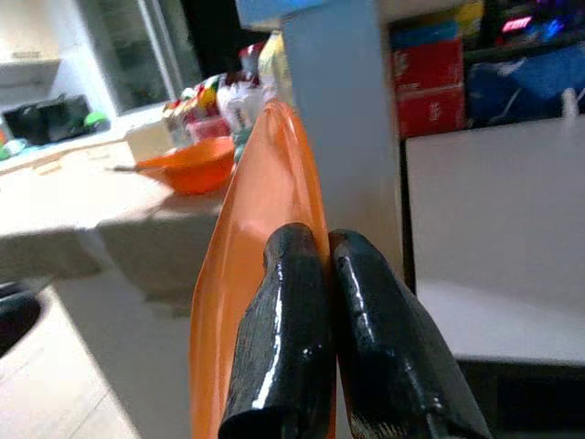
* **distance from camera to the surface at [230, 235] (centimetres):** 22.4
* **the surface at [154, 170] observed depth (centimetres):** 57.5
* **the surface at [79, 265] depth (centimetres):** 62.5
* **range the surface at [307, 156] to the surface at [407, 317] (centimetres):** 5.7
